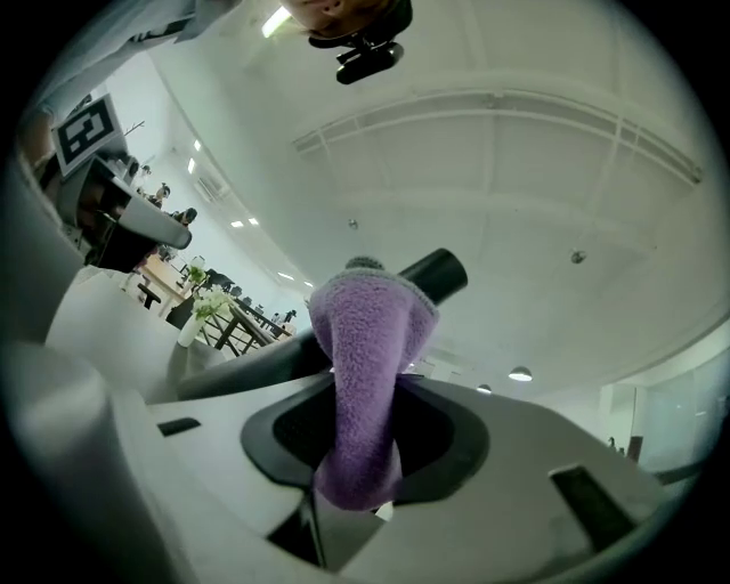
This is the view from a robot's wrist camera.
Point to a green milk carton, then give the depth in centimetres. The camera can't see the green milk carton from here.
